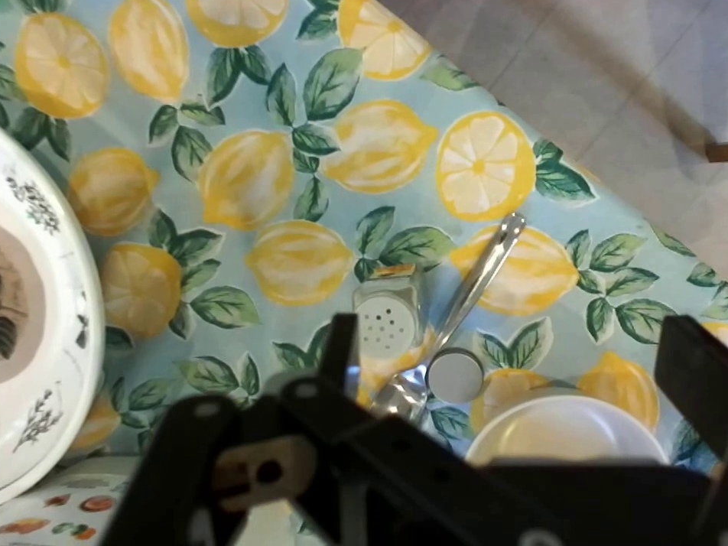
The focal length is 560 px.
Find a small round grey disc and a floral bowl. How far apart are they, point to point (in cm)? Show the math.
Small round grey disc: pixel (453, 378), depth ≈ 43.3 cm
Floral bowl: pixel (8, 313), depth ≈ 45.7 cm
Offset in the image plane ≈ 36.3 cm
Depth offset = 45.7 - 43.3 = 2.4 cm
Total distance = sqrt(offset in the image plane^2 + depth offset^2) = sqrt(36.3^2 + 2.4^2) = 36.4 cm
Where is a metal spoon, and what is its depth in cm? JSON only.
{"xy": [402, 395], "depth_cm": 42.9}
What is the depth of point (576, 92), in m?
1.107
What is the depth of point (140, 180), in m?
0.436
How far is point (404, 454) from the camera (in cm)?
8.9
